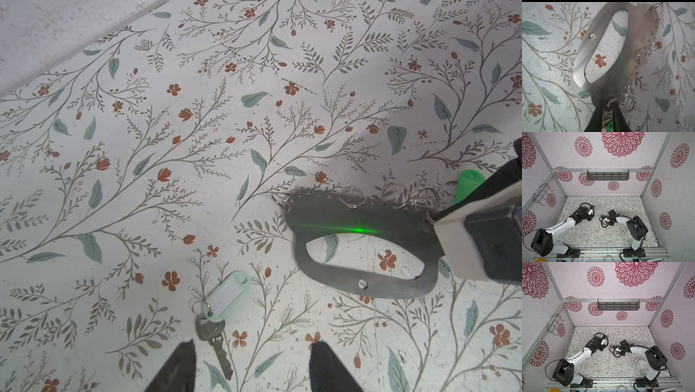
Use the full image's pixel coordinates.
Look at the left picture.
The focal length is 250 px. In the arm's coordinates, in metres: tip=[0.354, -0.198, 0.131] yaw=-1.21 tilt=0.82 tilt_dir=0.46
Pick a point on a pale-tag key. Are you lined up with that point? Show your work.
Pale-tag key: at (216, 328)
Where the gripper would land if lowered vertically: (264, 330)
Gap right in the picture ≈ -0.042 m
Gap up in the picture ≈ 0.002 m
Picture right, in the arm's axes = (cos(yaw), sin(yaw)) = (cos(-1.21), sin(-1.21)) = (0.353, -0.936)
Picture up, in the arm's axes = (-sin(yaw), cos(yaw)) = (0.936, 0.353)
Move = gap right * picture right + gap up * picture up = -0.042 * (0.353, -0.936) + 0.002 * (0.936, 0.353) = (-0.013, 0.040) m
Goal = tip + move = (0.354, -0.198) + (-0.013, 0.040) = (0.341, -0.158) m
Length of the move = sqrt((-0.013)^2 + 0.040^2) = 0.042 m
Lined up (within 0.02 m)? 0.042 >= 0.02, so no
